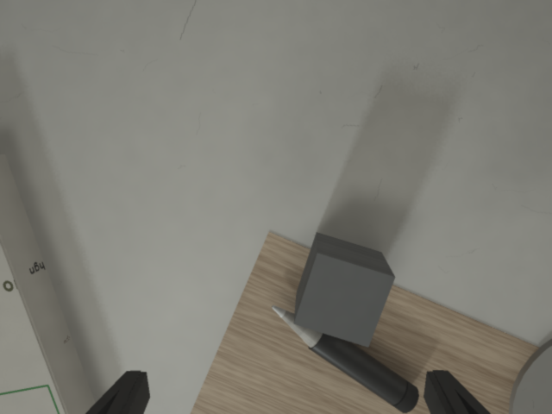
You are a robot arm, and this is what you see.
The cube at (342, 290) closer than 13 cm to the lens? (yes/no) No
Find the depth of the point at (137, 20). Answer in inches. 7.8 in
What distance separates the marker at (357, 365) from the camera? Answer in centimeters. 20.9 cm
